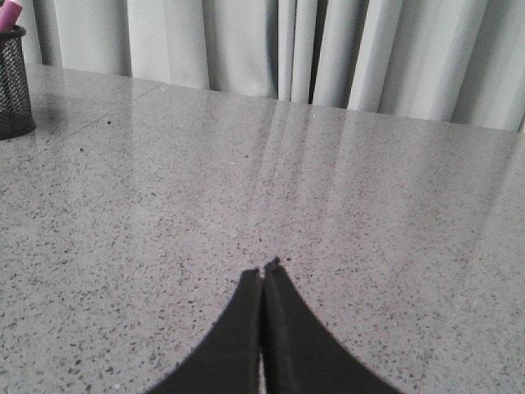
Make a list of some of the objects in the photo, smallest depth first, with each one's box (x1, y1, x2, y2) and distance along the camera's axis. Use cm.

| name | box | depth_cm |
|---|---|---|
| pink marker | [0, 0, 22, 33] | 38.4 |
| black mesh pen holder | [0, 25, 35, 140] | 39.4 |
| white curtain | [19, 0, 525, 131] | 60.6 |

